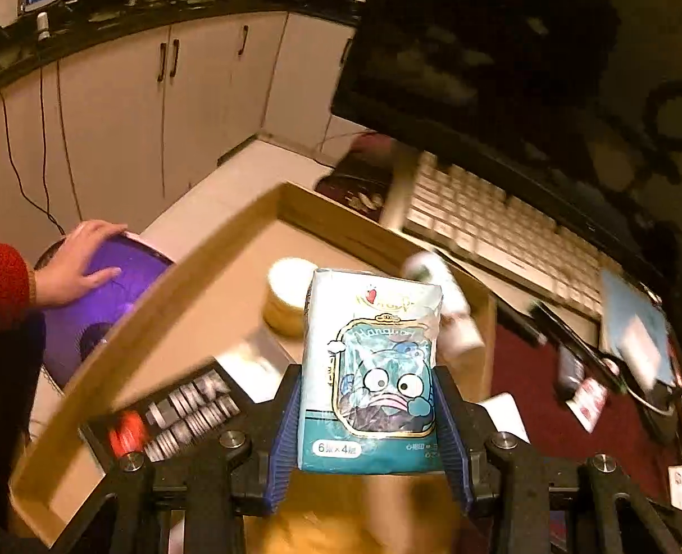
[INFO] the round tin seen at (289, 298) z-depth: 0.201 meters
[INFO] distant one of the cardboard tray seen at (157, 314), point (201, 112): point (201, 112)
[INFO] camera depth of the teal tissue pack seen at (371, 371): 0.109 meters
[INFO] the black box seen at (180, 416) or point (575, 154) in front: the black box seen at (180, 416)
[INFO] the monitor seen at (567, 67) or point (650, 239) in front: the monitor seen at (567, 67)
[INFO] camera depth of point (631, 269): 0.386 meters
[INFO] distance between the teal tissue pack seen at (371, 371) and point (631, 269): 0.509 meters
[INFO] point (553, 197) depth beyond point (388, 550): 0.212 meters
